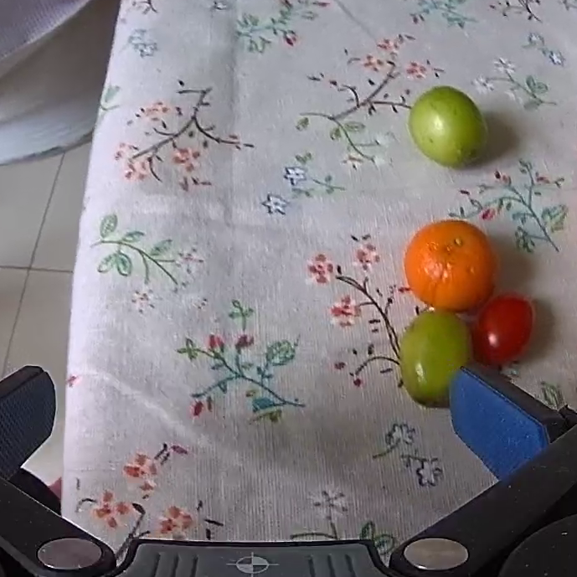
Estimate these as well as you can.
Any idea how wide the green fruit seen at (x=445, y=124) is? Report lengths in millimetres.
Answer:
around 32 mm
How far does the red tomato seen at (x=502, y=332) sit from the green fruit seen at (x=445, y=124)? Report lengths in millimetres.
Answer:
around 83 mm
